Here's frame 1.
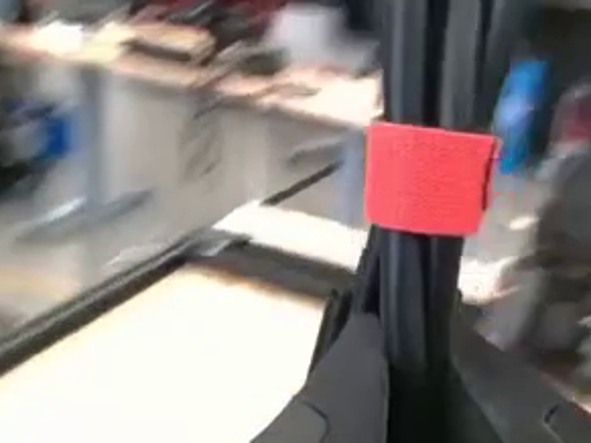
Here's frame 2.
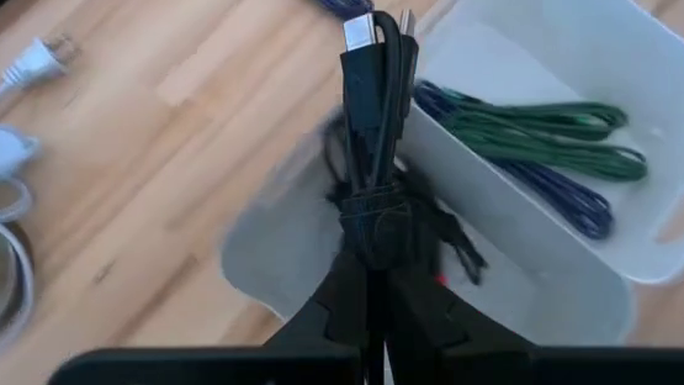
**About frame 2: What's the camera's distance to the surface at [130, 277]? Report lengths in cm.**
about 27.3 cm

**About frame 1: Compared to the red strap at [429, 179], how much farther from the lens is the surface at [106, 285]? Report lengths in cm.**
about 51.6 cm

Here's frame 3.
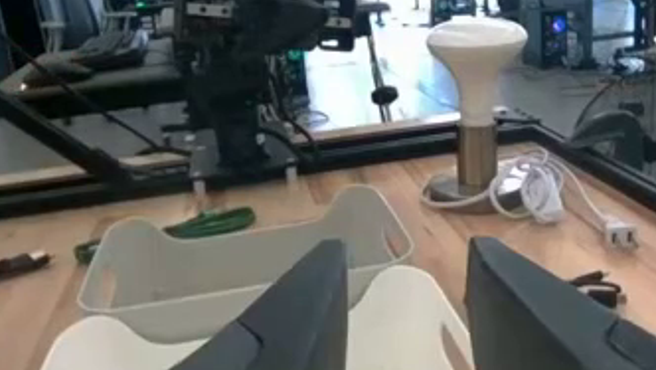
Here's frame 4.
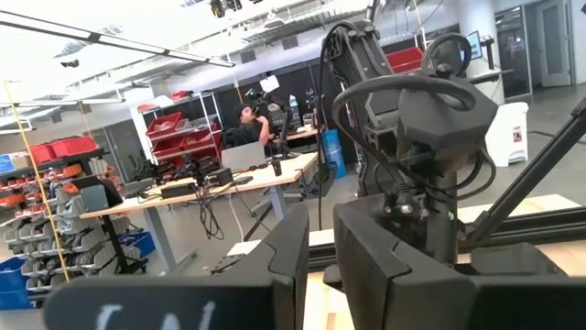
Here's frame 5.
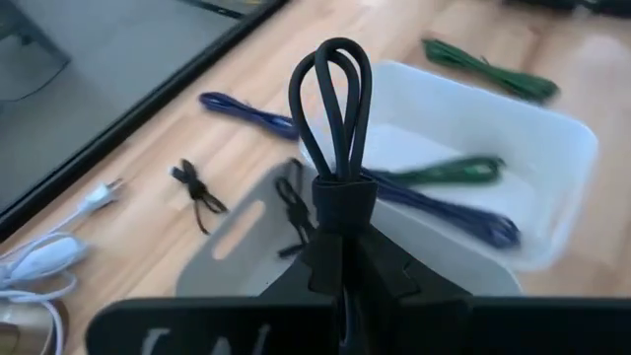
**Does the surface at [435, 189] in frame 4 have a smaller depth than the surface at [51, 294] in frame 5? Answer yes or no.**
yes

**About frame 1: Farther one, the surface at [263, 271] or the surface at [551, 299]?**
the surface at [263, 271]

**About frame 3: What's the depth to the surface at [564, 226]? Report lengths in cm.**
about 56.6 cm

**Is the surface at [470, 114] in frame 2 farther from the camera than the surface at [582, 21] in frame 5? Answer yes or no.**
no

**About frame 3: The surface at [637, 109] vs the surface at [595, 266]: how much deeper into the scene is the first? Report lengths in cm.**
about 186.4 cm

